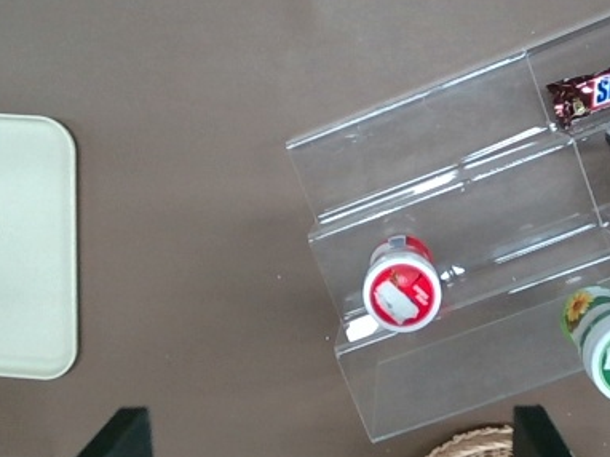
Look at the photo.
Measured from the camera, the spot at (229, 390) is 63.8 cm away.
The real-world distance between the spot at (577, 258) and the spot at (126, 131) is approximately 42.6 cm.
From the spot at (229, 205) to the spot at (87, 379) it is 22.7 cm.
